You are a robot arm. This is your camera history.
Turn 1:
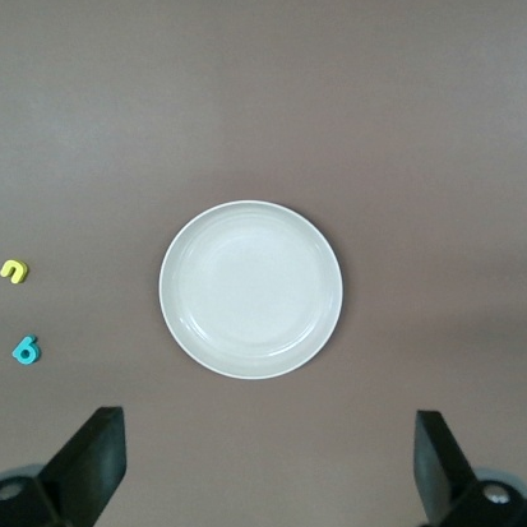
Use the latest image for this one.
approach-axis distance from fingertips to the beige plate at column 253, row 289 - 39 cm
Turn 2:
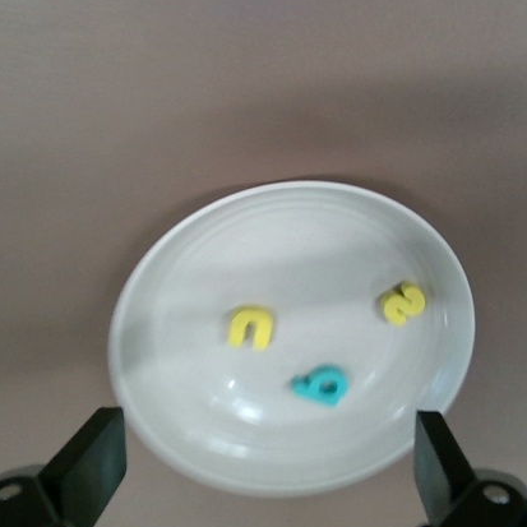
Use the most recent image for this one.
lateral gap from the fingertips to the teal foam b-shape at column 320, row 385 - 2 cm right
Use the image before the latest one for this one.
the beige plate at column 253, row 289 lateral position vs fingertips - 5 cm left
